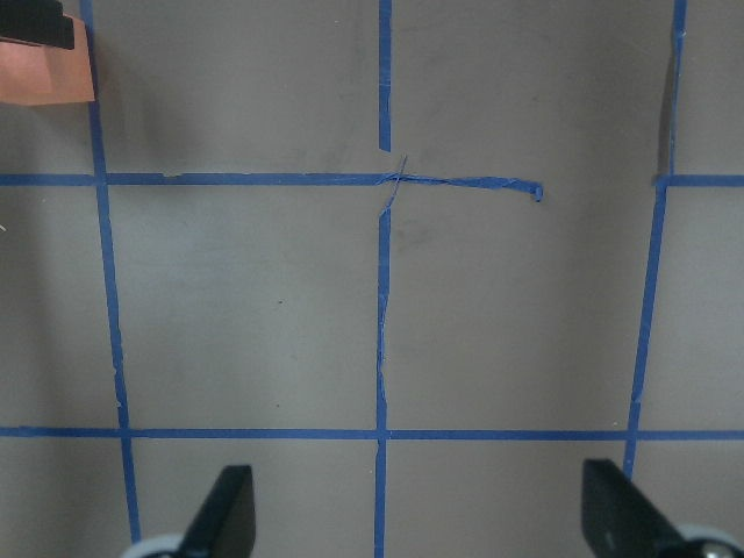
How far above or below the gripper's pointing line is the orange block in the wrist camera image? Report lengths in inches.

up 7.2 inches

How far forward must the end effector still travel before its fingertips draw level with the orange block? Report lengths in inches.

10.3 inches

side-to-side offset of the orange block from fingertips
Report lengths in inches.

left 10.4 inches

